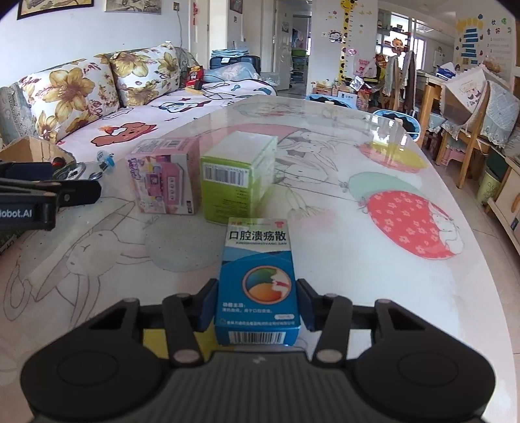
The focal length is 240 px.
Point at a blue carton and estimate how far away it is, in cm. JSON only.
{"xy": [257, 304], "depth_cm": 11.3}
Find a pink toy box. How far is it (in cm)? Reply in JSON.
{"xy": [165, 173], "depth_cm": 19.8}
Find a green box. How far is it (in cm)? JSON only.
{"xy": [237, 169], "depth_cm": 17.8}
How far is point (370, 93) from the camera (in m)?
2.965
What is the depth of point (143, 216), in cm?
22.5
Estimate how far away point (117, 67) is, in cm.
85.4
